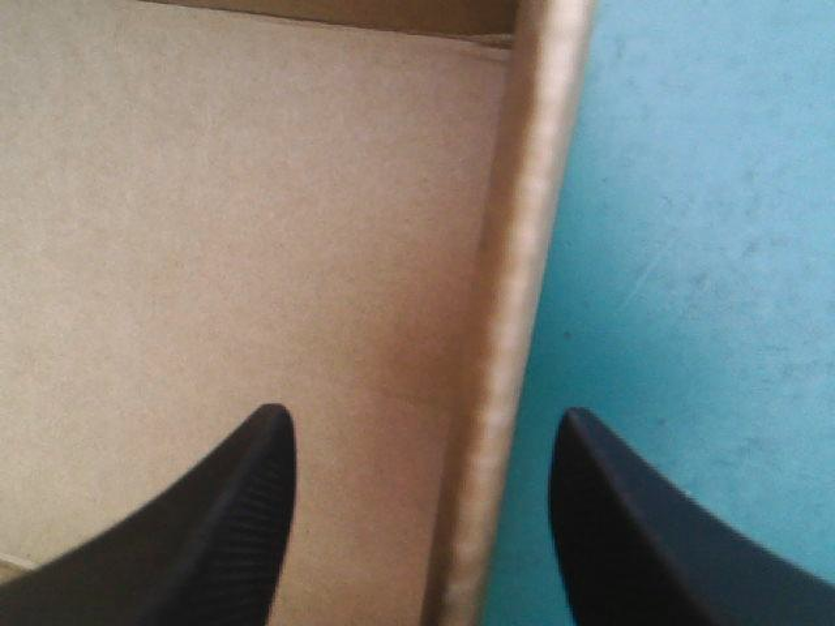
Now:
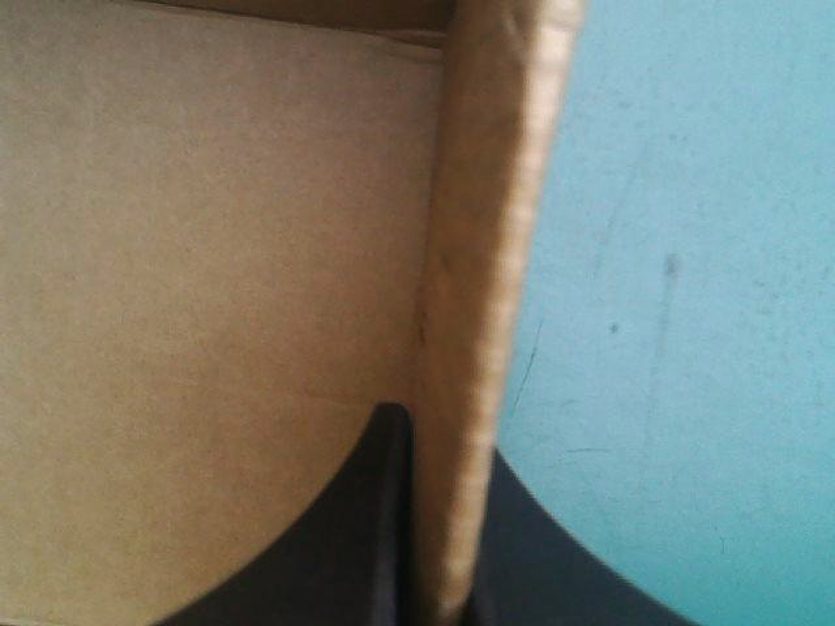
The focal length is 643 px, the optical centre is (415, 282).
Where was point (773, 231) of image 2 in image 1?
out of view
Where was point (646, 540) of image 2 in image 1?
out of view
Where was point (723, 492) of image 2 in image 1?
out of view
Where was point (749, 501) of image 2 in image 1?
out of view
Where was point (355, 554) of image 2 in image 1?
on the gripper
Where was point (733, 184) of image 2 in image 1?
out of view
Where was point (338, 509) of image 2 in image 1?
on the gripper
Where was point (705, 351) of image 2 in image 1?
out of view
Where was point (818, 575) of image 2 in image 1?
out of view
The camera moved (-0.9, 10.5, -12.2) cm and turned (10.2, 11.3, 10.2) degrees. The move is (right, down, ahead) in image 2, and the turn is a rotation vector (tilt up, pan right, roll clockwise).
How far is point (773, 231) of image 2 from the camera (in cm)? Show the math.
In image 1: out of view, so can't triangulate
Depth ≈ 28.6 cm
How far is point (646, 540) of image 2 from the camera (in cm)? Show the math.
In image 1: out of view, so can't triangulate
Depth ≈ 27.7 cm
